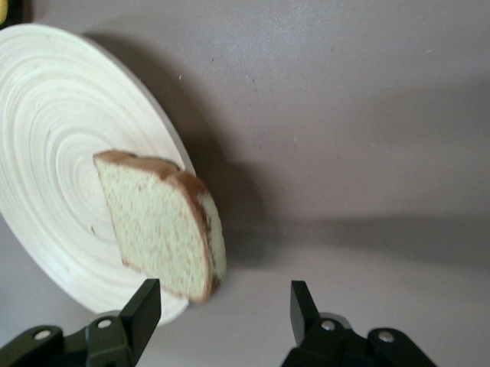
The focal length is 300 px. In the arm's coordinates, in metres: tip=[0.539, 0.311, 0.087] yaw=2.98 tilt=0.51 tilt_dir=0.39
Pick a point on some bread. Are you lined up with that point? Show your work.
Bread: pixel (161, 225)
Spot straight below the gripper: (279, 223)
Offset right in the image ≈ -0.072 m
Offset up in the image ≈ 0.008 m
Image right, in the arm's axes = (cos(yaw), sin(yaw)) = (cos(2.98), sin(2.98)) = (-0.987, 0.161)
Image up, in the arm's axes = (-sin(yaw), cos(yaw)) = (-0.161, -0.987)
Move = offset right × image right + offset up × image up = -0.072 × (-0.987, 0.161) + 0.008 × (-0.161, -0.987) = (0.070, -0.019) m
New position = tip + move = (0.539, 0.311) + (0.070, -0.019) = (0.609, 0.292) m
Length of the move = √(0.070² + (-0.019)²) = 0.073 m
Lined up (within 0.02 m)? 0.073 ≥ 0.02, so no
